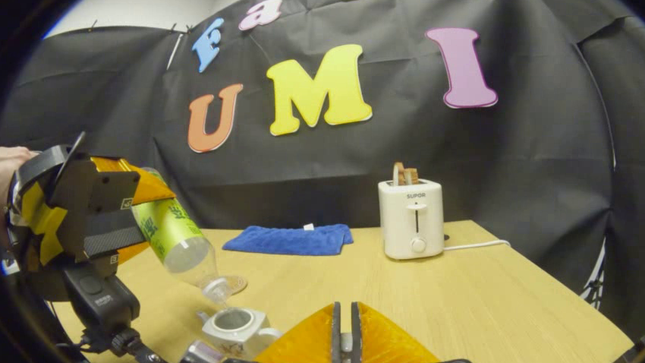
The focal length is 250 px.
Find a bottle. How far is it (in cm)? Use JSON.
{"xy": [180, 245], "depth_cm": 19.2}
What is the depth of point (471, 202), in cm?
68.6
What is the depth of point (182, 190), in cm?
102.8
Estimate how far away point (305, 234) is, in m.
0.721
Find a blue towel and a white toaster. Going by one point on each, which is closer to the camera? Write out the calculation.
Blue towel: at (261, 239), depth: about 69.8 cm
White toaster: at (410, 203), depth: about 46.5 cm
Depths: 46.5 < 69.8
Closer: white toaster
